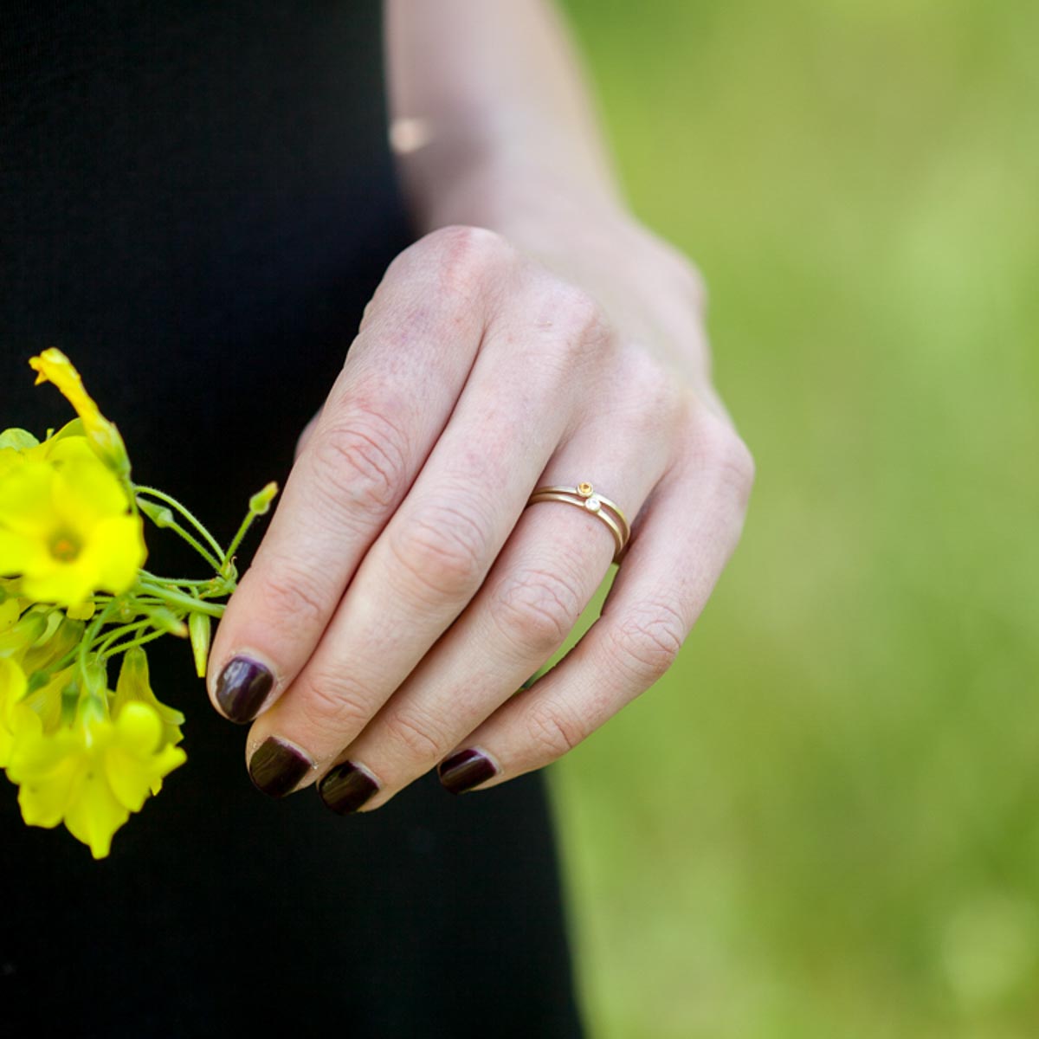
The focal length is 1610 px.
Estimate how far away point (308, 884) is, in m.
0.368
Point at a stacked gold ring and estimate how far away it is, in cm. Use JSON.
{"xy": [590, 506], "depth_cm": 28.1}
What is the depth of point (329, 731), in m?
0.270
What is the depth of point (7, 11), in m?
0.296
